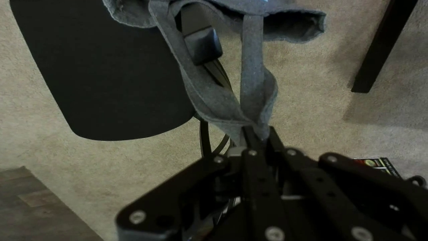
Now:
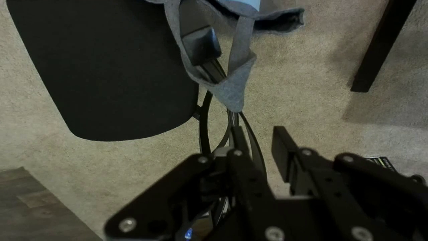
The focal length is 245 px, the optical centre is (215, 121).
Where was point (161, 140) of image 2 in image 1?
[161, 140]
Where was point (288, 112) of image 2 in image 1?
[288, 112]
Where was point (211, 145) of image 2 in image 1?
[212, 145]
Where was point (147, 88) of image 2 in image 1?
[148, 88]
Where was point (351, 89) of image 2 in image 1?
[352, 90]
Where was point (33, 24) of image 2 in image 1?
[35, 24]
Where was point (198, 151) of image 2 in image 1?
[199, 151]
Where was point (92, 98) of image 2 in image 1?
[94, 98]
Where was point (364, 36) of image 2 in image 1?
[365, 37]
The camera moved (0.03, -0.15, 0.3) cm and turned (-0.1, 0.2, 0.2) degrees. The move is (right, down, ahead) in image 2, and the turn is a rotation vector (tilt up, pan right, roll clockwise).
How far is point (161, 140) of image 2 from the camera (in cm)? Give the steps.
Same point in image 1: (161, 140)
Lens distortion: small
With the camera's turn undone = (161, 140) rotated by (0.1, -0.2, -0.2) degrees = (160, 140)
Disparity in x = 160 - 161 = -1 px, too small to triangulate
Depth ≈ 142.3 cm
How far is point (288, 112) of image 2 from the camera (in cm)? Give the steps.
Same point in image 1: (288, 112)
Lens distortion: small
With the camera's turn undone = (288, 112) rotated by (0.1, -0.2, -0.2) degrees = (287, 111)
Disparity in x = 287 - 288 = -1 px, too small to triangulate
Depth ≈ 126.6 cm
